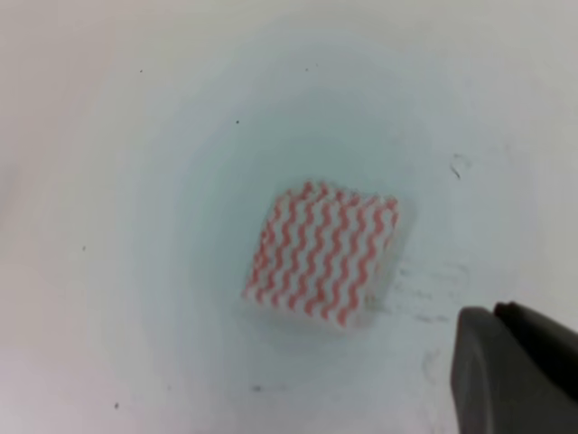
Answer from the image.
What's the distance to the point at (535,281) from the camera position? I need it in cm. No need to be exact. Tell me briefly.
Around 38 cm.
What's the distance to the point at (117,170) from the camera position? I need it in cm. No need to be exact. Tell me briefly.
Around 55 cm.
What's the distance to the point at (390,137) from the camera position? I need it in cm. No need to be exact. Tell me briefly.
Around 47 cm.
